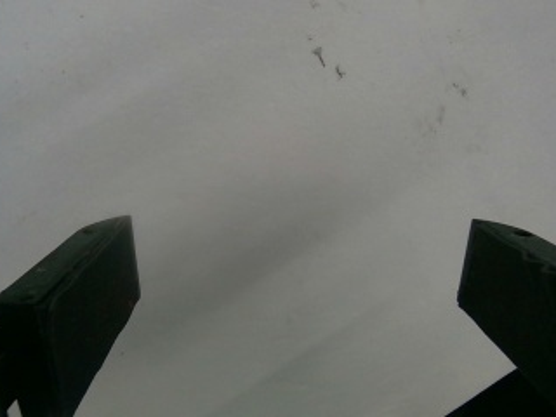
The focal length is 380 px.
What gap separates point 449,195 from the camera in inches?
6.36

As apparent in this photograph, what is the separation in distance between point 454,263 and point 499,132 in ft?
0.191

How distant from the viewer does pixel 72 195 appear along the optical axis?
0.138 metres

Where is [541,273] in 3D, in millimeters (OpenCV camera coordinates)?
(47, 12, 70)

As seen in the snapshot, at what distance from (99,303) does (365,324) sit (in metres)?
0.117

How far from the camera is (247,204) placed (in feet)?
0.489

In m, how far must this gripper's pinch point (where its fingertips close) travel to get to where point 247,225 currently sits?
0.039

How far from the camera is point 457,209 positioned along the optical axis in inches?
6.41

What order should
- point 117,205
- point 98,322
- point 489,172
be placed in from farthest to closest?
point 489,172 > point 117,205 > point 98,322

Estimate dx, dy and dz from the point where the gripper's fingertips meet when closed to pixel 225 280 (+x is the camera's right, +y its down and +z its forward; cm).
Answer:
(-2.5, 2.1, 3.7)

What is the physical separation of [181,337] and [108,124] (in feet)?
0.289

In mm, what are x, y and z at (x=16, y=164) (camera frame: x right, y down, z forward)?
(-97, -16, 134)

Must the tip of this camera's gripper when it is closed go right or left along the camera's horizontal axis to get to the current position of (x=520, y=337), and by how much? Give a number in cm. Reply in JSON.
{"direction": "right", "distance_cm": 4.4}

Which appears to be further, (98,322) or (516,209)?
(516,209)

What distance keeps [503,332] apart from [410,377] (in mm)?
99

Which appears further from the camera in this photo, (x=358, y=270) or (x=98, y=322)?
(x=358, y=270)

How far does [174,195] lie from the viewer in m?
0.144

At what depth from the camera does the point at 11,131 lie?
13.3 centimetres

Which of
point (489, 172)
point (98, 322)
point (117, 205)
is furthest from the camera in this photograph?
point (489, 172)

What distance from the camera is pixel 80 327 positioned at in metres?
0.067

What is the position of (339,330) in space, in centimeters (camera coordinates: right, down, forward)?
(2.6, 5.1, 16.0)

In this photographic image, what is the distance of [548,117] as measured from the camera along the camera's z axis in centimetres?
16.5

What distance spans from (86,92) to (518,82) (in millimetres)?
174

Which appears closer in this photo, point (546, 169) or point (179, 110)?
point (179, 110)

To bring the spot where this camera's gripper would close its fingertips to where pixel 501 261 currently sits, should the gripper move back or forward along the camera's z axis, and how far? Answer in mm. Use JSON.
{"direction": "back", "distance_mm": 34}

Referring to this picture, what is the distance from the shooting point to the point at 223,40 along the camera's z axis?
142 millimetres
